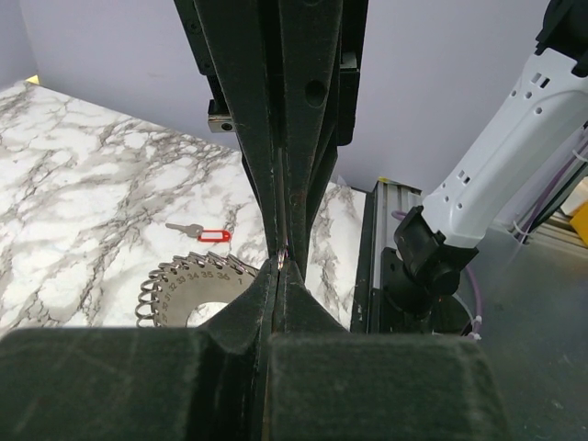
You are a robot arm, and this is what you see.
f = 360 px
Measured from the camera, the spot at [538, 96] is 30 centimetres away.
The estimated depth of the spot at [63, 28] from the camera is 67 centimetres.
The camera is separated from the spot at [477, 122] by 63 centimetres.
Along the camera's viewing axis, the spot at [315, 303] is 10 centimetres out.
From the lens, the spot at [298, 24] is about 11 centimetres away.
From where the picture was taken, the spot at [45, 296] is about 39 centimetres away.
